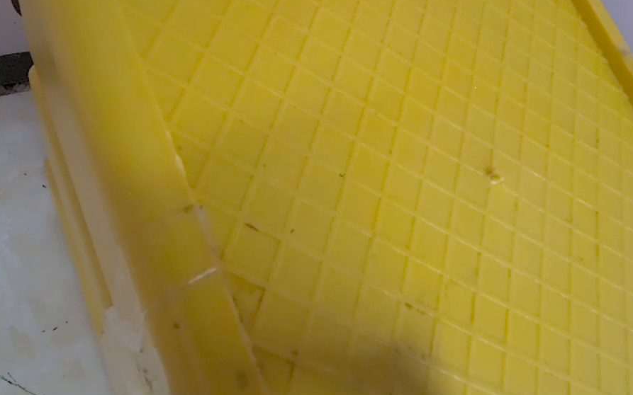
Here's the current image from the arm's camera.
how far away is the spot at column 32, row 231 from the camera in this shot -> Depth: 269 millimetres.
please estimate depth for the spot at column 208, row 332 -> I'd say 79 millimetres.
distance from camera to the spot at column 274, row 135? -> That's 100 millimetres.
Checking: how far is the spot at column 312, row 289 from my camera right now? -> 93 millimetres from the camera.
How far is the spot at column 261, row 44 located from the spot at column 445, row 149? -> 51 millimetres or so.
